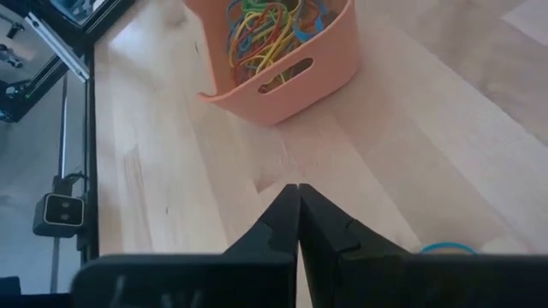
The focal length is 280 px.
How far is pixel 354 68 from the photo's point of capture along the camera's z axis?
232 millimetres

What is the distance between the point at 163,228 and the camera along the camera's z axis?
301mm

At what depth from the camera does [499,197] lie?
16.8 cm

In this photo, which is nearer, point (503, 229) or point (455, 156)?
point (503, 229)

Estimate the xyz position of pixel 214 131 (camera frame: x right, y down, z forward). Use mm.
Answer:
(-65, -25, 317)

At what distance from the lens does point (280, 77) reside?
21.8 cm

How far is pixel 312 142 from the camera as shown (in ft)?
0.816

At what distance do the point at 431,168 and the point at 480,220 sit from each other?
4.2 centimetres

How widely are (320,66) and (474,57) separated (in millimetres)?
115

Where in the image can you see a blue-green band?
(444,249)

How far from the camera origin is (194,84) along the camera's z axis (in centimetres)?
37.1

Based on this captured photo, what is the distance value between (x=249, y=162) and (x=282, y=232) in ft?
0.689

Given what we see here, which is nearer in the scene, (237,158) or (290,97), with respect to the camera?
(290,97)

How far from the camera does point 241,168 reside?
278 millimetres

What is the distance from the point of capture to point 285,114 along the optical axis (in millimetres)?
254

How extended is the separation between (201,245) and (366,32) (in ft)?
0.844

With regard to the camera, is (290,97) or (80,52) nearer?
(290,97)

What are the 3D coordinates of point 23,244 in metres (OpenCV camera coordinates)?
(-1.820, 0.666, 2.019)
